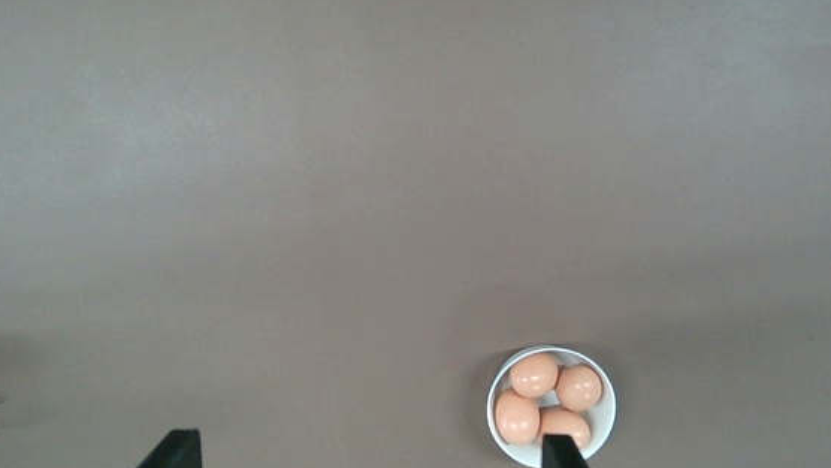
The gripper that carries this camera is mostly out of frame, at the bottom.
To line up with the egg at (516, 413), the gripper must shift right.
To line up with the bowl at (601, 416), the gripper must shift right.
Only counting the approach direction, the egg at (516, 413) is forward of the fingertip plane by 35.2 cm.
